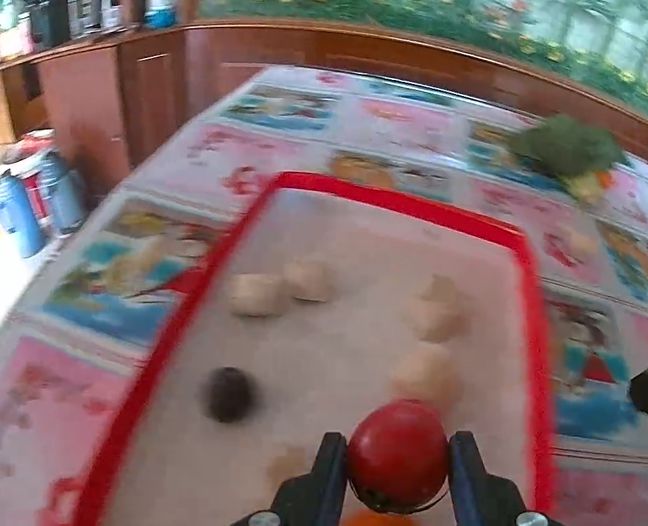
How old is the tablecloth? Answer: I can't tell the tablecloth's age from a photo.
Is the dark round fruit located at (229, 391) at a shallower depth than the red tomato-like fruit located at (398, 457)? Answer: no
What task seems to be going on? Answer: The gripper seems to be picking up or placing a round red item over a tray.
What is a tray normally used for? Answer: A tray is normally used for holding or carrying items together.
